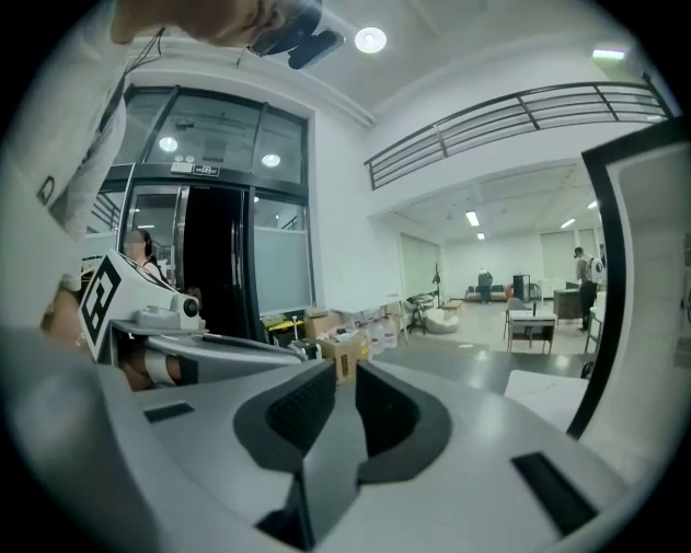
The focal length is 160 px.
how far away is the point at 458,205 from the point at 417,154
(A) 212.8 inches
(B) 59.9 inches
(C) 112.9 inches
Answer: B
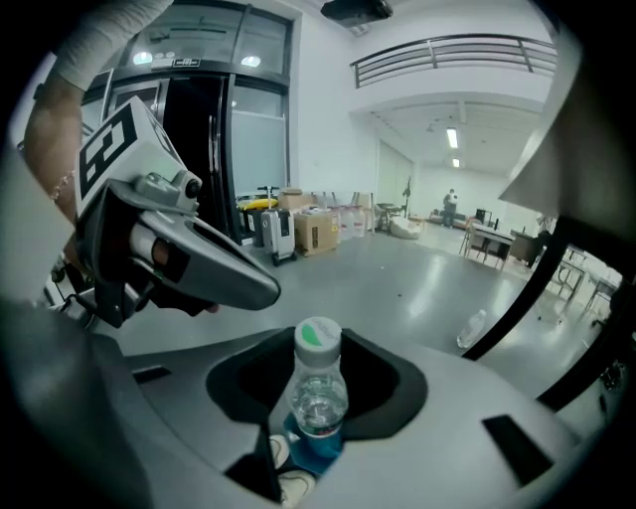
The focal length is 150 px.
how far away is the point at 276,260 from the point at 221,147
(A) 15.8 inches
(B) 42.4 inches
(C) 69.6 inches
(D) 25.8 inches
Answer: C
